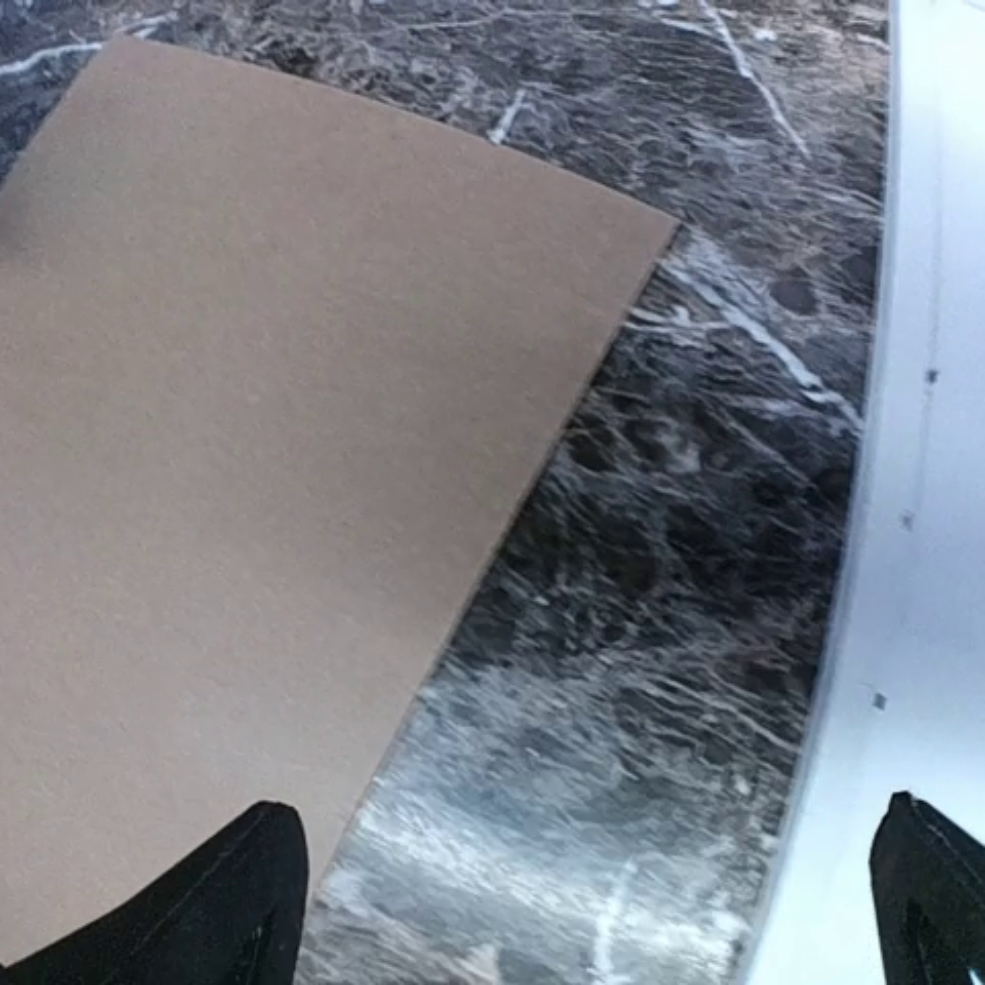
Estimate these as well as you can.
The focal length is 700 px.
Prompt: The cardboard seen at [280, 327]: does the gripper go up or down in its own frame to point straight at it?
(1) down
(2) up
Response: 2

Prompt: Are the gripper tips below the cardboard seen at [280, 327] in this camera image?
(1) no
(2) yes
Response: 2

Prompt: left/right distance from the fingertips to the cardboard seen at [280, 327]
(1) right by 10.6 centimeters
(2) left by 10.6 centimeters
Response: 2

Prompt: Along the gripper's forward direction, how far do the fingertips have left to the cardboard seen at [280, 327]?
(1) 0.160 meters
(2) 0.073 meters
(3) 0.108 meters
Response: 1

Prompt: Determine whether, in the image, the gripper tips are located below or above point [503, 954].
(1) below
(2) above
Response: 2

